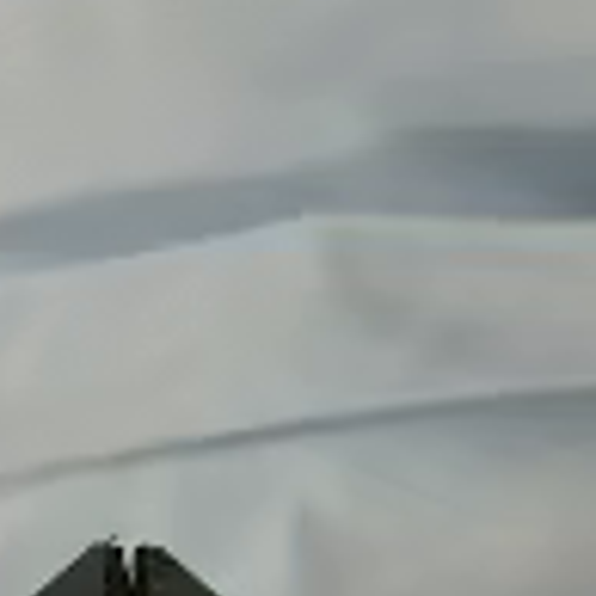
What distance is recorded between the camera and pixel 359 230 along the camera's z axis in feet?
1.143

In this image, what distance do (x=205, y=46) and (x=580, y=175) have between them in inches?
4.71

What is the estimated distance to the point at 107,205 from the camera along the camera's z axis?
0.304m

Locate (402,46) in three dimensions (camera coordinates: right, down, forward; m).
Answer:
(0.024, -0.060, 0.357)

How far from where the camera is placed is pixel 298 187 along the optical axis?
338mm

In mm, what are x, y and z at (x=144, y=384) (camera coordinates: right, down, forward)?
(-32, 18, 311)

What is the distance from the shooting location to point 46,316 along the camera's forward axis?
11.62 inches

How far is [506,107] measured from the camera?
0.375m

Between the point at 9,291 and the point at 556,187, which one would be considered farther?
the point at 556,187

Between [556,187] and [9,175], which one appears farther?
[556,187]

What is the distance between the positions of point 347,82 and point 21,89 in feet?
0.284

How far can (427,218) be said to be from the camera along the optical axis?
1.189 feet

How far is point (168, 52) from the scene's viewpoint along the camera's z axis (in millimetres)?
313

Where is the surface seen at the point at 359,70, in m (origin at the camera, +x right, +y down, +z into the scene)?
(0.014, -0.053, 0.348)

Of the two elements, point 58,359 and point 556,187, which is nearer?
point 58,359

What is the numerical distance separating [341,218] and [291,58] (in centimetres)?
3.8

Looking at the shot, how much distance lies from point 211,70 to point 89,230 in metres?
0.047

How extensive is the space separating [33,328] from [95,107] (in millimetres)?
47

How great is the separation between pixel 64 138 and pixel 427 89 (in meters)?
0.102

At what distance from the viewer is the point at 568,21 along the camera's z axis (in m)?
0.387

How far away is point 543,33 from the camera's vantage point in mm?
382
